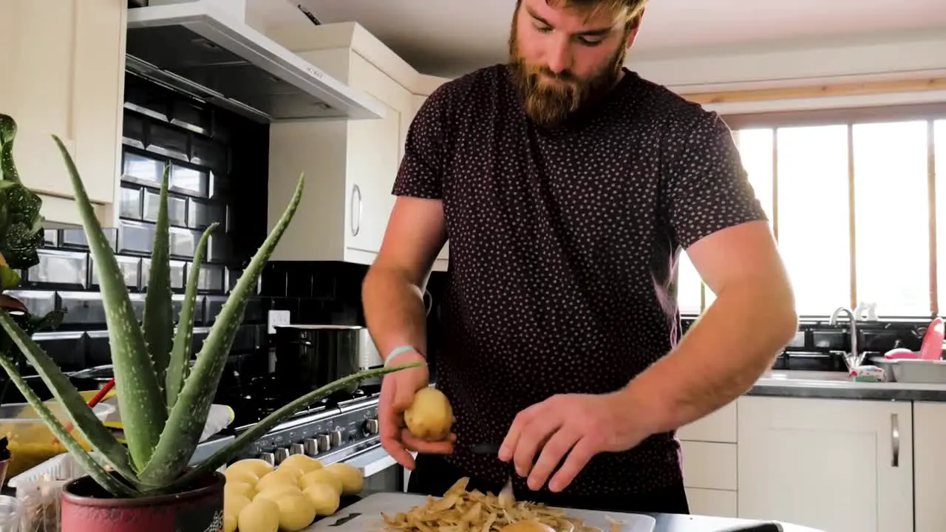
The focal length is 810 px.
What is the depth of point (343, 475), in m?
1.02
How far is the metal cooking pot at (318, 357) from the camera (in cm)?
233.2
